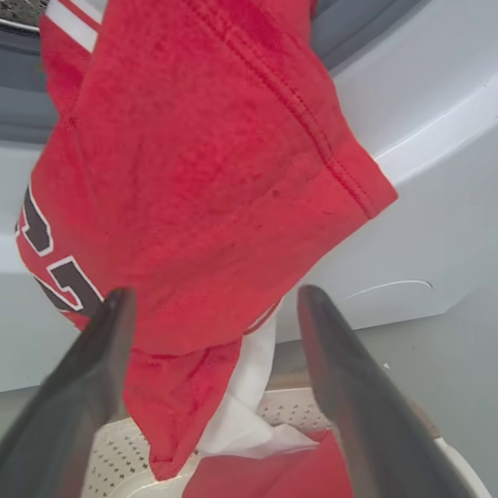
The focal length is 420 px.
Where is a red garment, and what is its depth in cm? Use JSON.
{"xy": [208, 178], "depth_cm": 16.3}
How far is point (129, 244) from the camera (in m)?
0.173
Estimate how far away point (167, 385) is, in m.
0.251
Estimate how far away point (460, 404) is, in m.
0.448
